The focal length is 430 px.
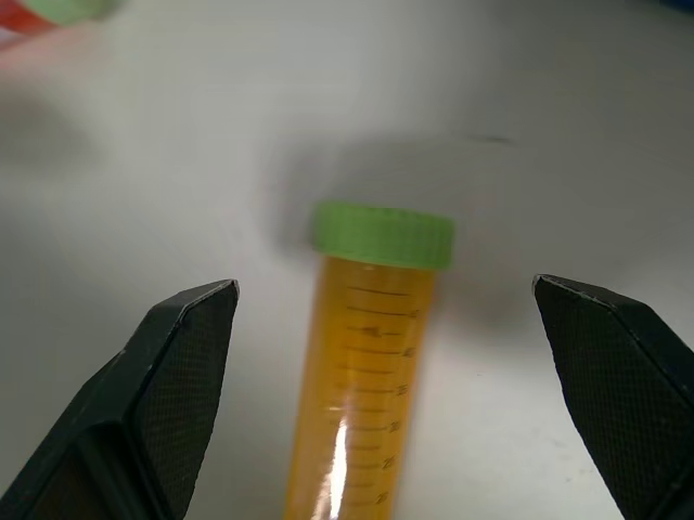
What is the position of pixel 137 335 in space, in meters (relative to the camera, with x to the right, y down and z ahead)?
(-0.033, 0.012, 0.068)

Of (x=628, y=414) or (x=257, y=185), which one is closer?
(x=628, y=414)

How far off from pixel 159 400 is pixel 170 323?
0.041ft

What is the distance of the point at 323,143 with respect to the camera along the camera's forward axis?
0.123 meters

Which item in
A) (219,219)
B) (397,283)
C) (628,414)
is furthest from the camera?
(219,219)

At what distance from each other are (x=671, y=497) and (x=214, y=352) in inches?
3.04

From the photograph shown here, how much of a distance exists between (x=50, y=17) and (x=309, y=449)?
0.147 metres

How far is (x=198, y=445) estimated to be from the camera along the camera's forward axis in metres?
0.075

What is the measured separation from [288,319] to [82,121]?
94 mm

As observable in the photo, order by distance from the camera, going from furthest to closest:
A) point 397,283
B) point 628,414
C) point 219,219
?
point 219,219 → point 397,283 → point 628,414

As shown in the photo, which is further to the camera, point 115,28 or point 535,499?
point 115,28

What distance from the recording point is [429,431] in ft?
0.385

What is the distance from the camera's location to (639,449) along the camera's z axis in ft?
0.213

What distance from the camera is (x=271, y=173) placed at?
0.126 meters

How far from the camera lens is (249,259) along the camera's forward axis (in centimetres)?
12.7

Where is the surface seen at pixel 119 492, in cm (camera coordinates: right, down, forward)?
(-2.9, 3.1, 5.7)

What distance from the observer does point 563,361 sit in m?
0.087

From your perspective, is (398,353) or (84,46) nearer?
(398,353)

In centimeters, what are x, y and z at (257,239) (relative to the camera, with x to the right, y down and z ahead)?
(-2.5, -0.6, 12.7)

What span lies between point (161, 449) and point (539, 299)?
8.0 centimetres

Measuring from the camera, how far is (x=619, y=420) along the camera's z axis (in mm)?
69

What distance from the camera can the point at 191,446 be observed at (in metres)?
0.072

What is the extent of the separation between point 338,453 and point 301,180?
0.244ft
